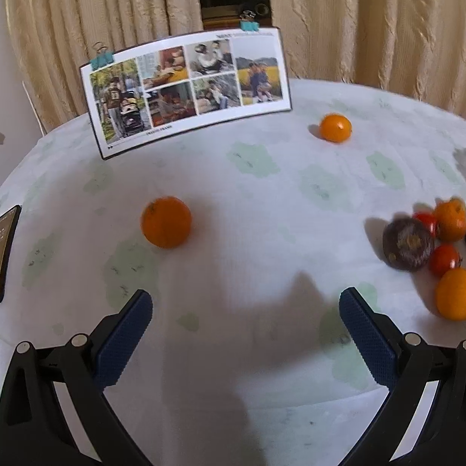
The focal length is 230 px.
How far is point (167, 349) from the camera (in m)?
0.119
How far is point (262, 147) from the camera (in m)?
0.255
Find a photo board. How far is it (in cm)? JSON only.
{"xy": [187, 88], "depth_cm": 26.6}
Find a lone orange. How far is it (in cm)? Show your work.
Location: (166, 222)
Endpoints: (166, 196), (166, 249)
Span in pixels = 249 - 196 = 53 px
Real span ~ 3.8 cm
Distance = focal length * real span / span in pixels = 230 * 3.8 / 53 = 16.5 cm
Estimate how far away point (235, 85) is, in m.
0.286
